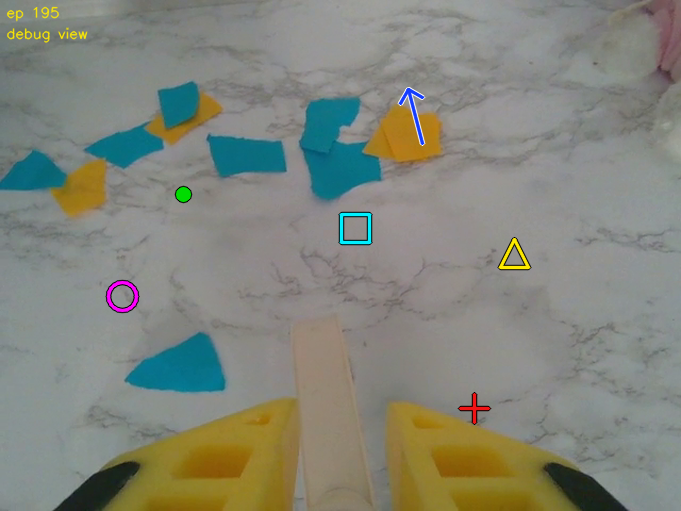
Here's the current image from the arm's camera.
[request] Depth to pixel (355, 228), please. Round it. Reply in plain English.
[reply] From the viewpoint of this photo, pixel (355, 228) is 33 centimeters away.
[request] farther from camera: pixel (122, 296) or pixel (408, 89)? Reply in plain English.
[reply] Of pixel (122, 296) and pixel (408, 89), the camera is farther from pixel (408, 89).
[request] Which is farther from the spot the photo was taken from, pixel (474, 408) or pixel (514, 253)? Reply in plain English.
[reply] Of pixel (474, 408) and pixel (514, 253), the more distant from the viewpoint is pixel (514, 253).
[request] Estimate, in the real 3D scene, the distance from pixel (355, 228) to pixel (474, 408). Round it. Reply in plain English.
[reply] The estimated distance from pixel (474, 408) to pixel (355, 228) is 15 centimeters.
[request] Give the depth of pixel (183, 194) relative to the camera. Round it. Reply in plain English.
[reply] The distance between the lens and pixel (183, 194) is 36 centimeters.
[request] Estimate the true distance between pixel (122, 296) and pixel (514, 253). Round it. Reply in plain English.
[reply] Straight-line distance, pixel (122, 296) to pixel (514, 253): 30 centimeters.
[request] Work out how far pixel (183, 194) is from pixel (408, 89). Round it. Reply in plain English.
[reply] In the real scene, pixel (183, 194) and pixel (408, 89) are separated by 23 centimeters, point to point.
